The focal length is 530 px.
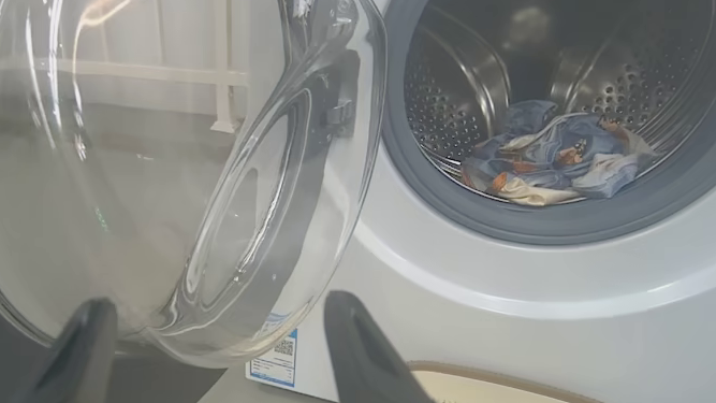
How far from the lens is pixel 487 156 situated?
664 mm

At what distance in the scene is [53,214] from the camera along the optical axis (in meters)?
0.203

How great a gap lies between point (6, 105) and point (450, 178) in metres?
0.466

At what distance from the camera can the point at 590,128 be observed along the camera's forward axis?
0.631 m

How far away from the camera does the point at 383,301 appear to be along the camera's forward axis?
611 millimetres

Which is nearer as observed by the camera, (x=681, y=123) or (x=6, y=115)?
(x=6, y=115)

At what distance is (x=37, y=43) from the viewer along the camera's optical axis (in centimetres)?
18.5

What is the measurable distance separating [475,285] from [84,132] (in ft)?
1.566

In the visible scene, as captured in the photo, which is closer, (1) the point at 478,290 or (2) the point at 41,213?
(2) the point at 41,213

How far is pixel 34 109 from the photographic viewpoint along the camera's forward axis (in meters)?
0.188

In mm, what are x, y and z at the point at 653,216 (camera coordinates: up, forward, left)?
(-15, 539, -260)

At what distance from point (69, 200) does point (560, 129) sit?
55.8 centimetres

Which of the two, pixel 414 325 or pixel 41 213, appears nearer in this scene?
pixel 41 213

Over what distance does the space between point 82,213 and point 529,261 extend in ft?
1.552

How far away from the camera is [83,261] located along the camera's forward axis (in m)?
0.215

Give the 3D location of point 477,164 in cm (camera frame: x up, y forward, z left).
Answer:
(4.1, 65.8, -13.4)

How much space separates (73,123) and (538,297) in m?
0.511

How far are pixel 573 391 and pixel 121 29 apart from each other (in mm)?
589

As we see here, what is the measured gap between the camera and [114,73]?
0.210 meters

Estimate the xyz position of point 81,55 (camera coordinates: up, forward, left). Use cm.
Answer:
(6.0, 19.7, 11.2)

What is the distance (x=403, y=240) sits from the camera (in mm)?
591
